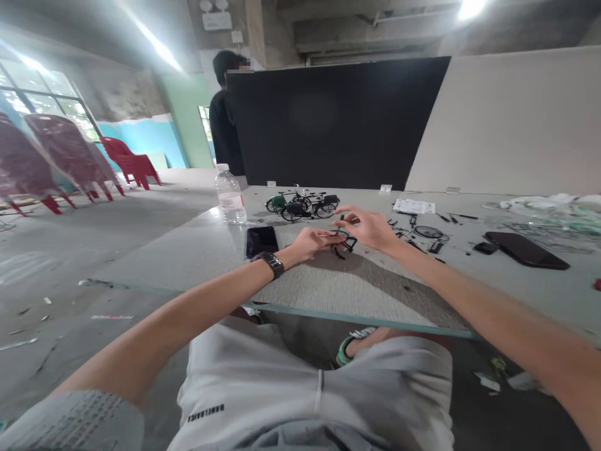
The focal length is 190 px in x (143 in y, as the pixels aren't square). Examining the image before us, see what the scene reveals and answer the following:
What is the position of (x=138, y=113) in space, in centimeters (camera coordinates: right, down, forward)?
(-402.6, -368.6, 465.3)

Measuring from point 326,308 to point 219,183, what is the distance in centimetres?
45.5

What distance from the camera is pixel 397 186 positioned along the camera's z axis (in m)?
0.926

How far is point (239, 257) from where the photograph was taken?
1.409ft

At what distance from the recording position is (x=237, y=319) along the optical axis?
54.9cm

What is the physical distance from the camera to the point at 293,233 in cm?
53.7

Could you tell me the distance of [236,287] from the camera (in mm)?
300

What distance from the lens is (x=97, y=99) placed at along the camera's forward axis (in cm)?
407.8

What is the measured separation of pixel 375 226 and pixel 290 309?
0.230 m

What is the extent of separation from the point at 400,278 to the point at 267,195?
0.692 m

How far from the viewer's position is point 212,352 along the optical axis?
0.418 metres

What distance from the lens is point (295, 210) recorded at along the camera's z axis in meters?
0.566

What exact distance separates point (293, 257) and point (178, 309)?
197 millimetres

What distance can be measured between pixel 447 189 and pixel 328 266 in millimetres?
857

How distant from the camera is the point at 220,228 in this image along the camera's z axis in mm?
567

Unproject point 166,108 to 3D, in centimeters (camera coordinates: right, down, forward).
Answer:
(-317.0, -367.1, 445.1)

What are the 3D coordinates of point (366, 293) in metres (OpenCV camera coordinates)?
(0.112, 0.151, 0.333)

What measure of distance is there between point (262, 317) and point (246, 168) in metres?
1.019
